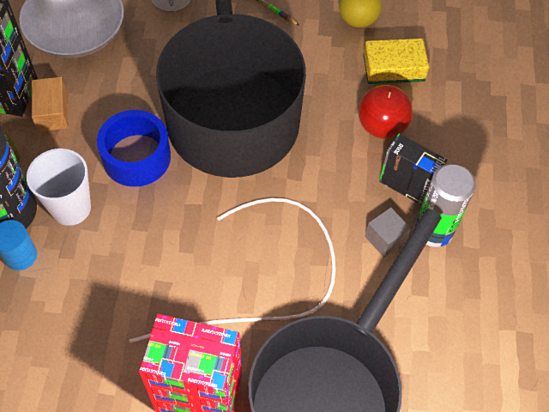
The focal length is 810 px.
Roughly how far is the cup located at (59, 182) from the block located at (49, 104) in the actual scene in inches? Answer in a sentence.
The cup located at (59, 182) and the block located at (49, 104) sit about 4.9 inches from each other.
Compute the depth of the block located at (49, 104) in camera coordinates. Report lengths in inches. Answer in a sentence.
Relative to the camera, the block located at (49, 104) sits at a depth of 45.2 inches.
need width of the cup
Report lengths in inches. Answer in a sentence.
Side to side, the width of the cup is about 3.9 inches.
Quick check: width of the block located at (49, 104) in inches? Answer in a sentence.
To fit around the block located at (49, 104), the fingers should spread 1.9 inches.
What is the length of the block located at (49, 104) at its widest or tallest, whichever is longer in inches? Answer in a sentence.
Along its longest axis, the block located at (49, 104) measures 2.9 inches.
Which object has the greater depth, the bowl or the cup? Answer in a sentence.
Comparing the bowl with the cup, the object at greater depth is the bowl.
